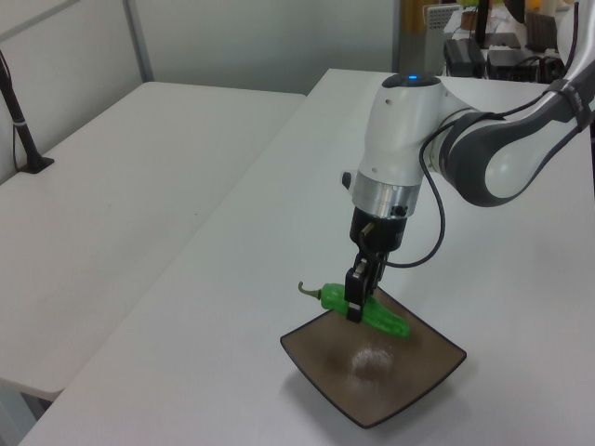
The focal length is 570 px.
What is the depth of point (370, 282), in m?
0.804
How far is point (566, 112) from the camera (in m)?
0.658
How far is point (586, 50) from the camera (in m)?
0.674
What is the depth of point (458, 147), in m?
0.678
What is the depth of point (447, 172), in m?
0.708
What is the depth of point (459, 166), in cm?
66.7
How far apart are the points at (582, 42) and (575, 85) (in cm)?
7.0
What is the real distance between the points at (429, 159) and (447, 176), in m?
0.043
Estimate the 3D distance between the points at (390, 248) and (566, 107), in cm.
27.7
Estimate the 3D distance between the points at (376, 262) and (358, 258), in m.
0.031
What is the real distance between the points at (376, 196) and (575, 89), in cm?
26.2
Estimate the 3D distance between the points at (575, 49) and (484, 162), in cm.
19.1
